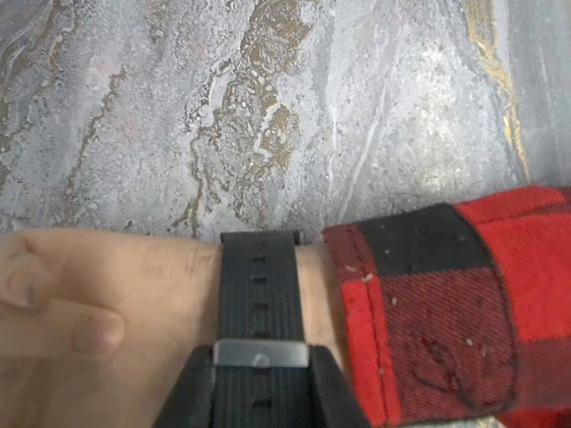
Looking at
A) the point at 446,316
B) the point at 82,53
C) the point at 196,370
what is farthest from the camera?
the point at 82,53

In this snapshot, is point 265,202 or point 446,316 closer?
point 446,316

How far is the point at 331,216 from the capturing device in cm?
15.9

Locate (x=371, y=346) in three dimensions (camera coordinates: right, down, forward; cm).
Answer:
(2.3, 3.3, 10.9)

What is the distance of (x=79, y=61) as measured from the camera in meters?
0.152

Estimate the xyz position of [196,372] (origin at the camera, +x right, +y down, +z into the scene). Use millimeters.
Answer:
(-20, 32, 86)

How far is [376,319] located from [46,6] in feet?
0.586

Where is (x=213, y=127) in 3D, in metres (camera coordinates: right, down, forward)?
(-0.031, -0.035, 0.155)

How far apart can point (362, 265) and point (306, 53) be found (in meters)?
0.090

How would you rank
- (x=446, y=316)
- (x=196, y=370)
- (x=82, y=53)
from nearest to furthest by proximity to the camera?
(x=196, y=370), (x=446, y=316), (x=82, y=53)

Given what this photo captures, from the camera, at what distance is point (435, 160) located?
15.9 centimetres

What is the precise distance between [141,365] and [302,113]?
10.5 cm

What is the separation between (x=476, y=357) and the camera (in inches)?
4.28

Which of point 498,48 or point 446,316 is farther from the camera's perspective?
point 498,48

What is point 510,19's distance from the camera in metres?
0.157

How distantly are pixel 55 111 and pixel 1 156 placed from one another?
30 mm

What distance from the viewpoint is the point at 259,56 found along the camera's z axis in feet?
0.507

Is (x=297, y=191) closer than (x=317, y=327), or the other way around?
(x=317, y=327)

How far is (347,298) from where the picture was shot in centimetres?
10.9

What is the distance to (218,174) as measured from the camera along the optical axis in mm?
156

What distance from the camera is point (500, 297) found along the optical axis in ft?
0.356

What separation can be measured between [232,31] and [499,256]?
0.127 meters

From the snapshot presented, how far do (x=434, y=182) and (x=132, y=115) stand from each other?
132 millimetres
